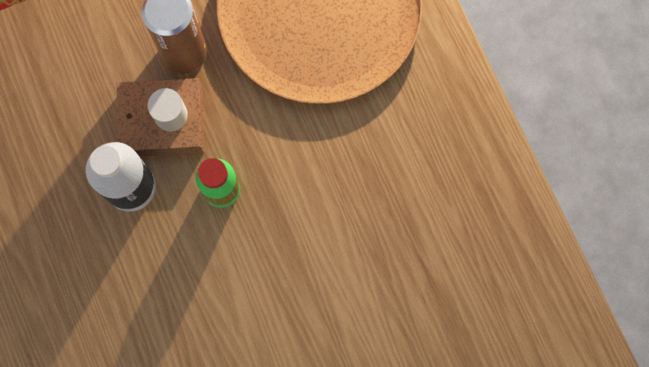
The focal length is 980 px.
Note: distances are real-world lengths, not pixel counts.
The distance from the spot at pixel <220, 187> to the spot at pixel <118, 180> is 0.106 m.
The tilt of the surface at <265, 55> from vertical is 90°.
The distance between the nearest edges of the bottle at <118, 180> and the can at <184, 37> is 0.113 m.
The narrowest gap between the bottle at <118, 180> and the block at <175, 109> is 0.005 m.
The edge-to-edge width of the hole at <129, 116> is 0.007 m.
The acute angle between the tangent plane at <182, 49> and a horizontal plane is 90°.
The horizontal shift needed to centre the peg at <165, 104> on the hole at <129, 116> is 0.046 m.
